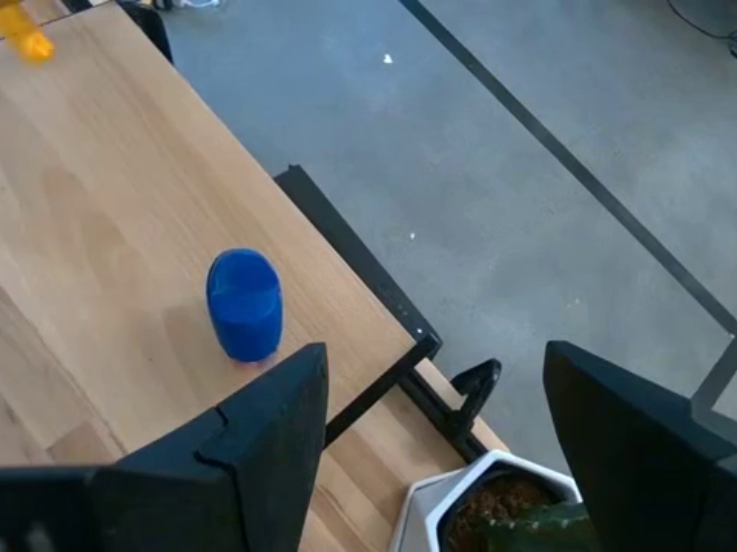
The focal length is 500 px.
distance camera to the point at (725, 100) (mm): 2180
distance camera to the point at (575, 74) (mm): 2007
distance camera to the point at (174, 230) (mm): 377
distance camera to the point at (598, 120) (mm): 1940
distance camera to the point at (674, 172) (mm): 1934
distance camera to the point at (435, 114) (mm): 1764
